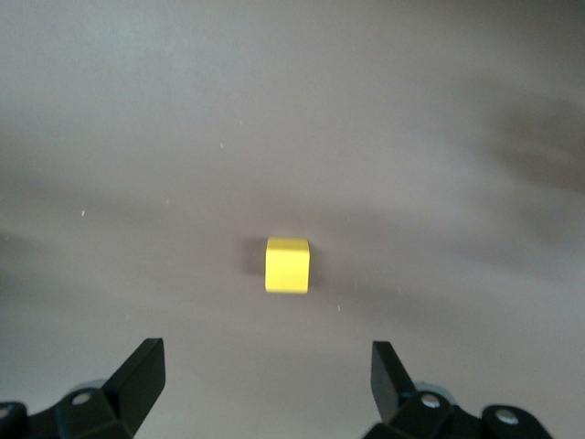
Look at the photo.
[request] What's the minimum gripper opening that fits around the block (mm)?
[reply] 48
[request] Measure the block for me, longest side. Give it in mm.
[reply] 67
